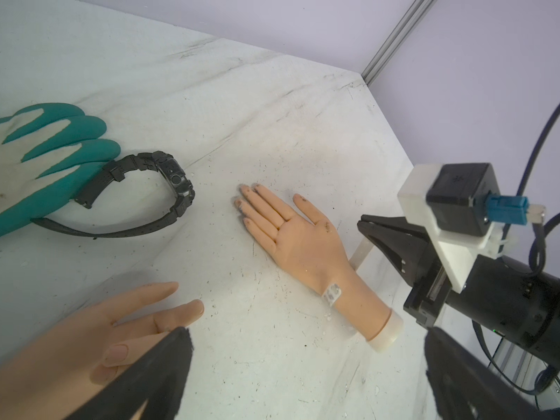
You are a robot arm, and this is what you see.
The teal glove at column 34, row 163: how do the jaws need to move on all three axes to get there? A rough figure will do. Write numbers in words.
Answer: left by twenty-four centimetres, up by three centimetres, forward by fourteen centimetres
